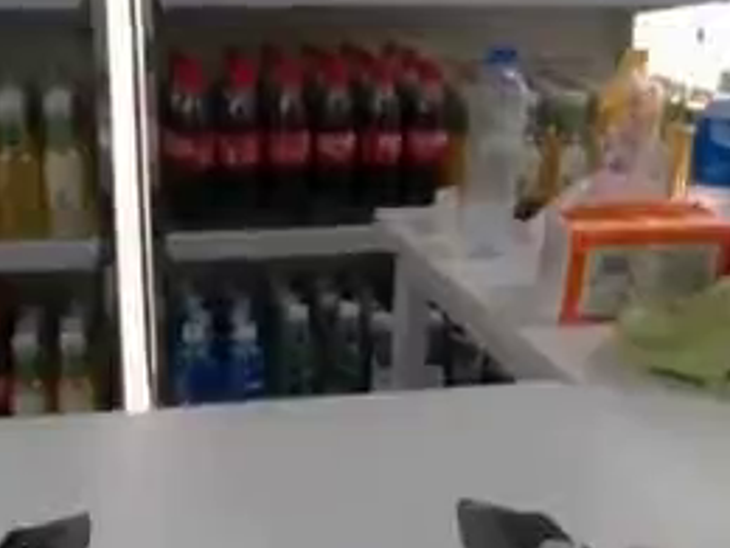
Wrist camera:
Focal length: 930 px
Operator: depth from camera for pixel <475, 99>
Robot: It's about 103.8 cm away.
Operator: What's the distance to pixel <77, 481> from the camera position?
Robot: The camera is 53.4 cm from pixel <77, 481>.
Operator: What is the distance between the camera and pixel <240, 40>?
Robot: Its depth is about 160.2 cm.
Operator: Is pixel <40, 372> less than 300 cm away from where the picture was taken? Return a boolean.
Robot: true
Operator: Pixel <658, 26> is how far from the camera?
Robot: Estimated at 184.6 cm.
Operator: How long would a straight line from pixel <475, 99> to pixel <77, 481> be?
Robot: About 65.8 cm, straight-line.
